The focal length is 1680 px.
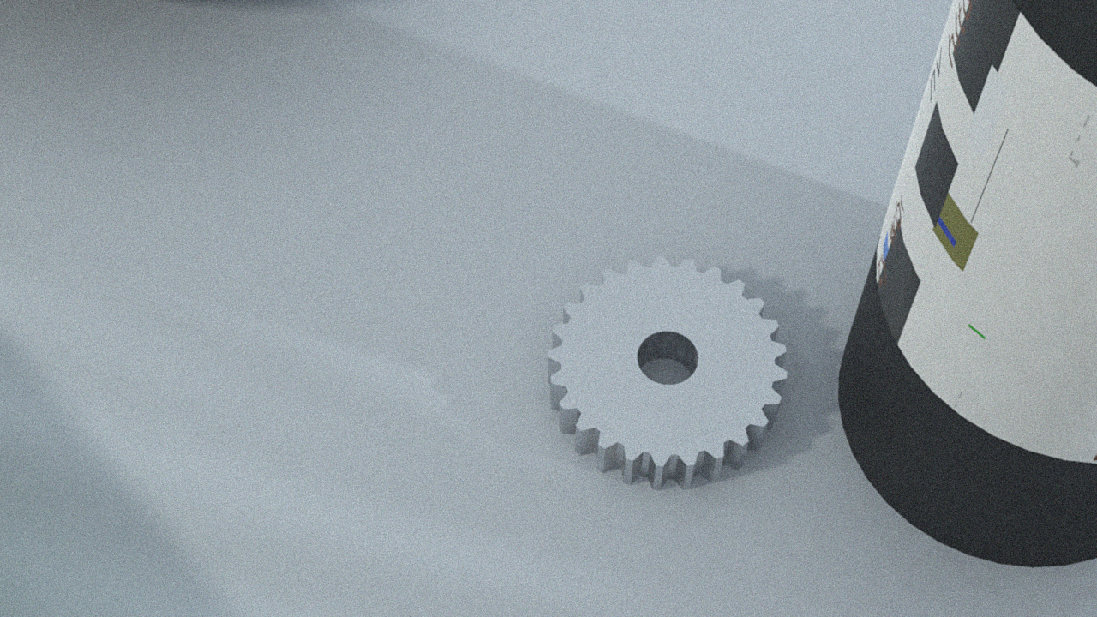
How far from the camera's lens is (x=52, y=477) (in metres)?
0.282

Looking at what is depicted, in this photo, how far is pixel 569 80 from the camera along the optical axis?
32.4cm

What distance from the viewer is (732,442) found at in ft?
0.901

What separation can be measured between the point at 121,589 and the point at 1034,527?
0.146m

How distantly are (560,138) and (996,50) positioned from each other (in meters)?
0.135

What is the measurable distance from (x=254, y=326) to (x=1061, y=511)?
0.457ft

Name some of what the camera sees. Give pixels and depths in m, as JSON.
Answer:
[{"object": "gear", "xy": [652, 411], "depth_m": 0.277}]

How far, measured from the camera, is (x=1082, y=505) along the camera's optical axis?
252mm

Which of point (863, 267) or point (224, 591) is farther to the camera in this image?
point (863, 267)

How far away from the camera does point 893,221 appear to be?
0.795 ft

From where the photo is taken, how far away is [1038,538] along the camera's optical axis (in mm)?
263

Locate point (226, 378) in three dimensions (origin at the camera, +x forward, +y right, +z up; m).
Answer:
(0.291, -0.056, -0.012)

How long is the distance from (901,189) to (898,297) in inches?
0.64

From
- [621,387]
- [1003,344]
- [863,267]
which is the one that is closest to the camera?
[1003,344]

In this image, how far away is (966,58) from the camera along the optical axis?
20.1cm

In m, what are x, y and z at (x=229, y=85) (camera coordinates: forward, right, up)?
(0.323, -0.062, 0.043)

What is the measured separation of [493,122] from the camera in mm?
319

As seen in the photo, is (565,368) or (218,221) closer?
(565,368)
